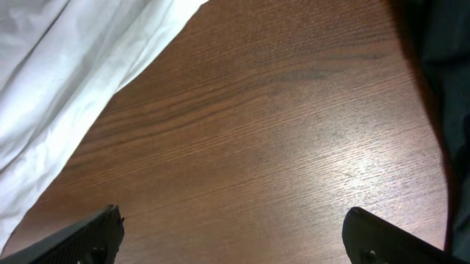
Suppose the image is mirrored so that its left and right trade places. Is the cloth at pixel column 438, row 17 then on the left or right side?
Left.
On a centred gripper, which side is a bumper pad against the white garment at pixel column 81, row 44 least needed, left or right?
Right.
After spinning the image half a turn, is the cloth at pixel column 438, row 17 on the left-hand side?
Yes.
